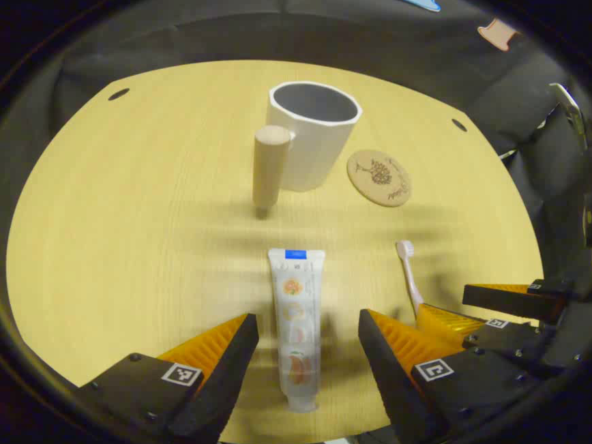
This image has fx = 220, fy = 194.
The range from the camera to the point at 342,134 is 16.0 centimeters.
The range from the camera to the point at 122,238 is 17.5 centimeters.
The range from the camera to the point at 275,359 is 15.6 centimeters.
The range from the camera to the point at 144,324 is 14.3 centimeters.
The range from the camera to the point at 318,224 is 22.0 centimeters.
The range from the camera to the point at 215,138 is 25.2 centimeters.
